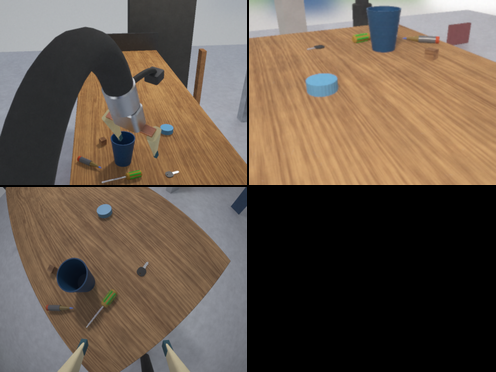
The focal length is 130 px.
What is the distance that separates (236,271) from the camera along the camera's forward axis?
117.7 centimetres

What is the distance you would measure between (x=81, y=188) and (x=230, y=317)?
1727mm

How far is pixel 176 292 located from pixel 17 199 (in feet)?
3.268

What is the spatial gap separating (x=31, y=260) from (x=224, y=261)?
2.263ft

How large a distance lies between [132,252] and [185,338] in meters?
1.135

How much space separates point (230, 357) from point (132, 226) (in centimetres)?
174.3

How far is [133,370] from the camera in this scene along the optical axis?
3.510ft

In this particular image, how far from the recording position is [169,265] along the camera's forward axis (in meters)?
0.359

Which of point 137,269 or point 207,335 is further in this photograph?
point 207,335

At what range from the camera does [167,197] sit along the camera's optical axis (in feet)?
4.773

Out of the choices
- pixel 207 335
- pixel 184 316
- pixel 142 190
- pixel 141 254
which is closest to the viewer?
pixel 184 316

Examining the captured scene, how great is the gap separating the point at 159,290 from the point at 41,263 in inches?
15.67

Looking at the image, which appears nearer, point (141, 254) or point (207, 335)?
point (141, 254)

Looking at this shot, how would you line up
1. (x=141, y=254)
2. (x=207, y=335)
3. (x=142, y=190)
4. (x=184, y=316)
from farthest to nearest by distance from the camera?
1. (x=207, y=335)
2. (x=142, y=190)
3. (x=141, y=254)
4. (x=184, y=316)

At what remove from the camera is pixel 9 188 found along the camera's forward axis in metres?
0.602

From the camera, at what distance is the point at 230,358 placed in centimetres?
96.9

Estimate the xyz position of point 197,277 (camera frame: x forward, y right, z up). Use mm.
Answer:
(344, 220, 5)

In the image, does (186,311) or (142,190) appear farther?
(142,190)

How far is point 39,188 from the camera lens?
509mm

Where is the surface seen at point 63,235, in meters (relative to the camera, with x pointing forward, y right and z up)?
(0.411, -0.210, 0.157)

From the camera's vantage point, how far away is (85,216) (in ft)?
1.381

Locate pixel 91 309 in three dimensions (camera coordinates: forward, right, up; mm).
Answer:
(350, -90, -85)

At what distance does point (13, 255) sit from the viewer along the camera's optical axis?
1.480 metres
